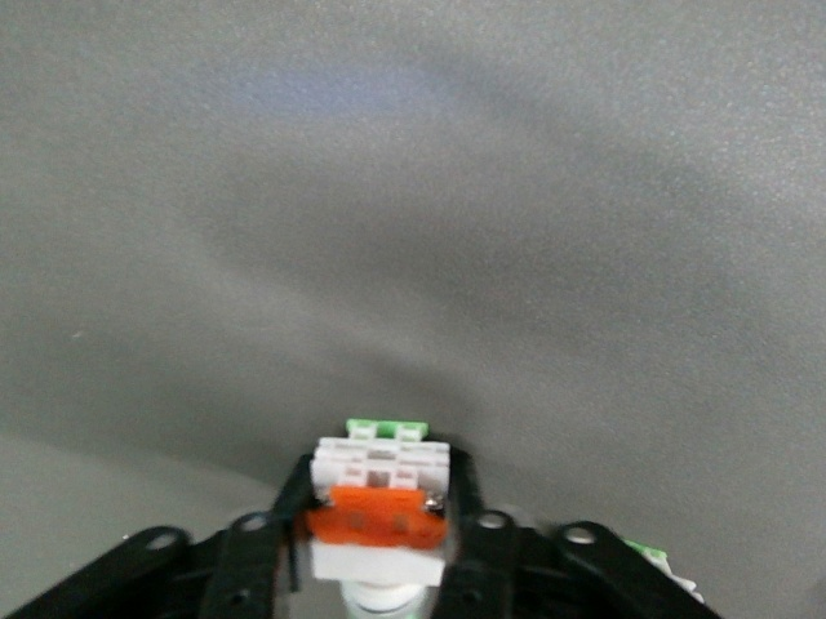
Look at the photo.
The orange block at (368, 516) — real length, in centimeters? Around 3.6 cm long.
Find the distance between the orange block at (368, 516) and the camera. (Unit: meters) The camera is 0.129 m from the orange block at (368, 516).
